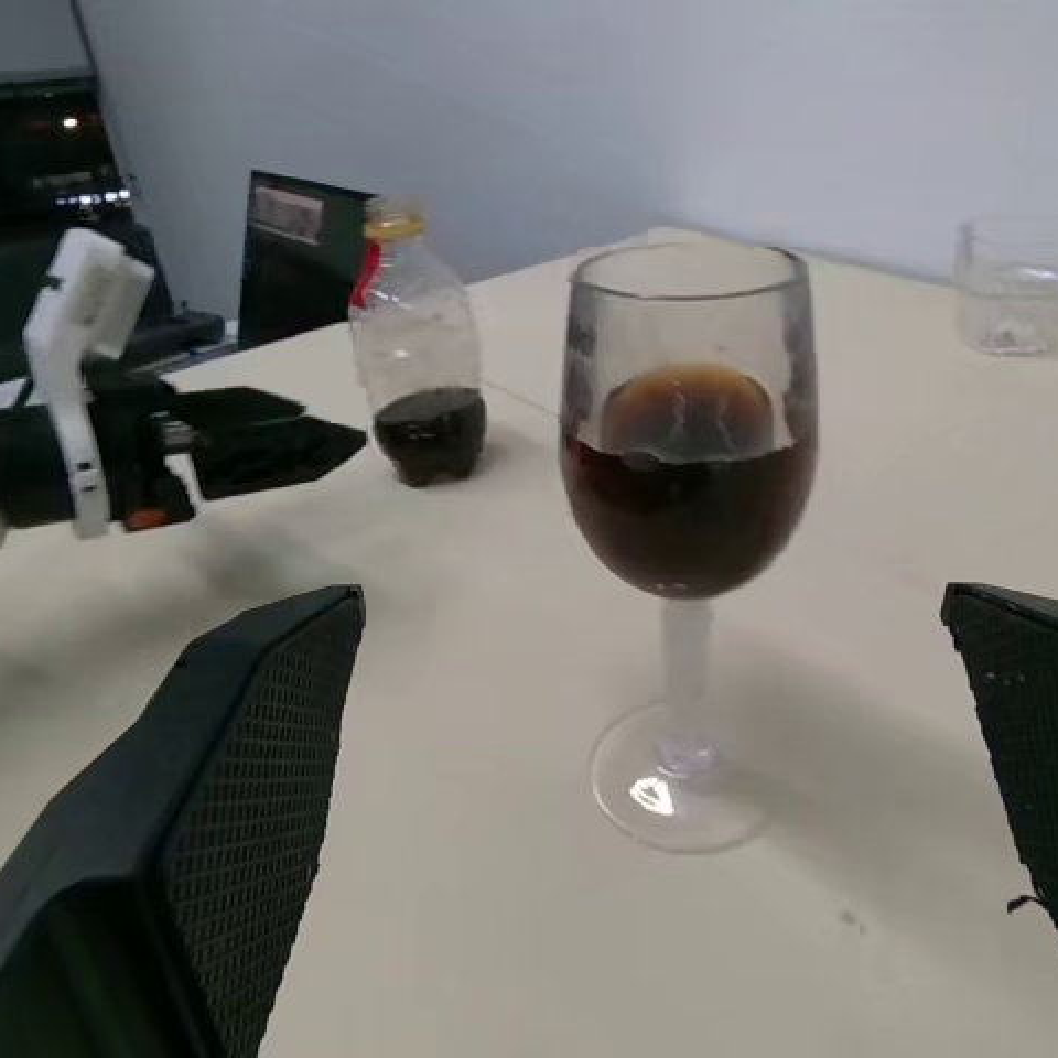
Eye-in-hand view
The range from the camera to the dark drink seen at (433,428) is 473 mm.
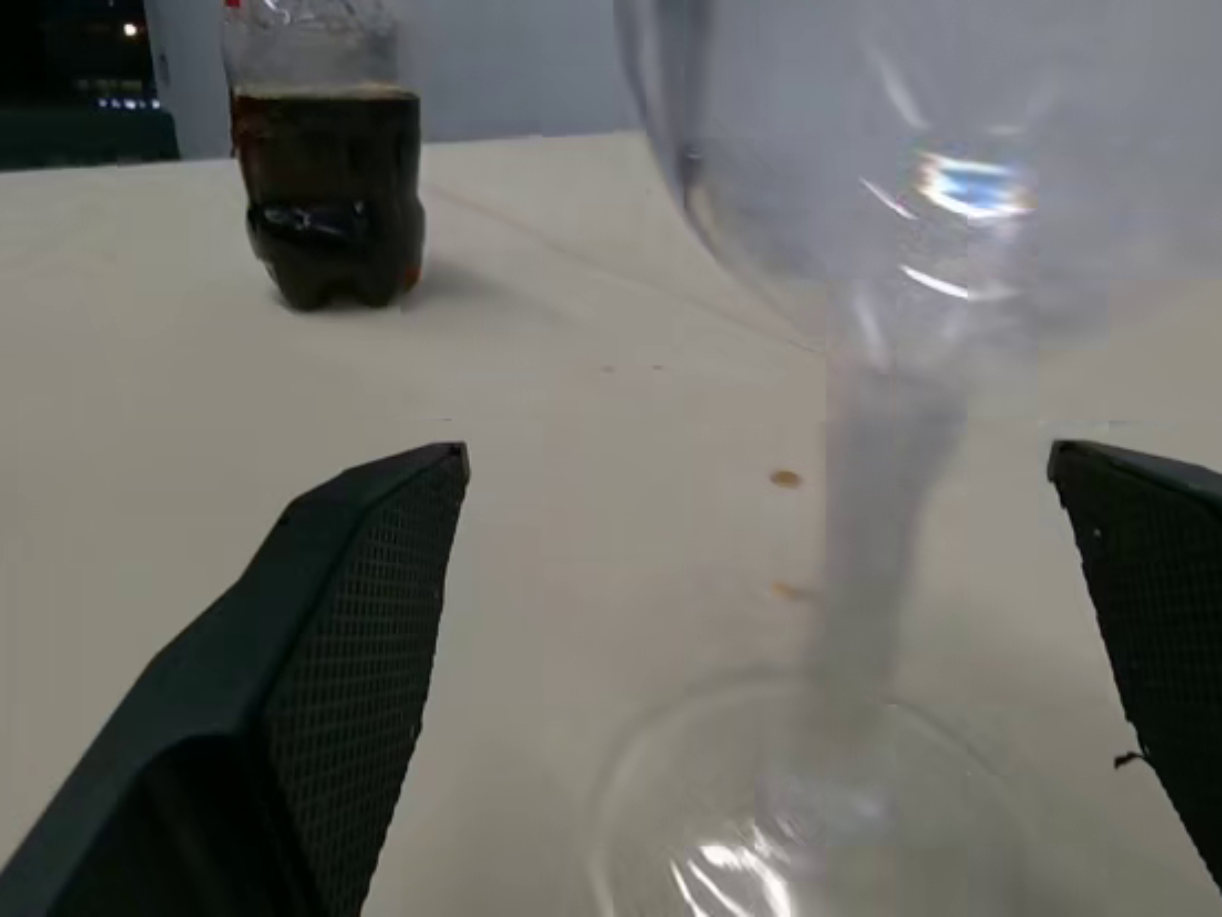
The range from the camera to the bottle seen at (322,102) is 300 mm.
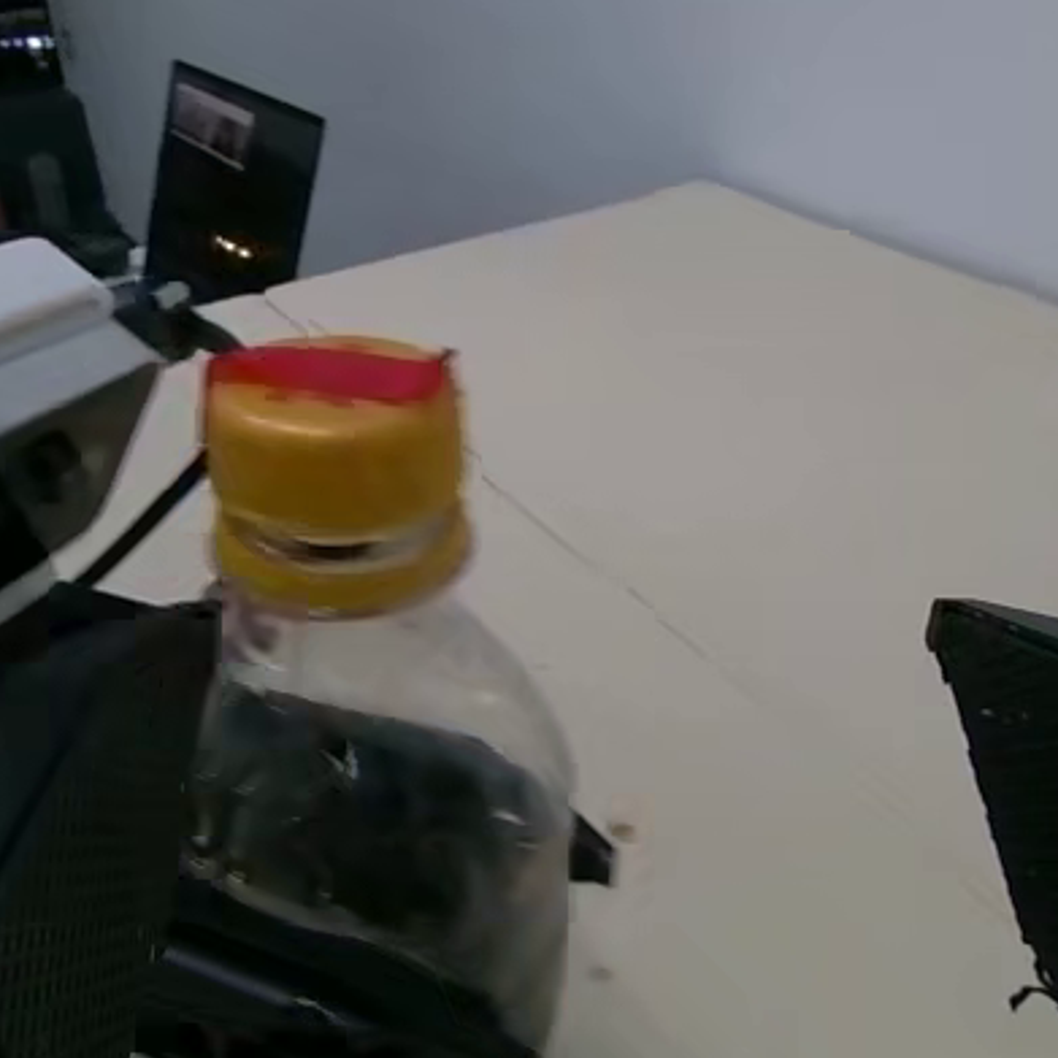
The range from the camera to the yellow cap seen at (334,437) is 108 mm.
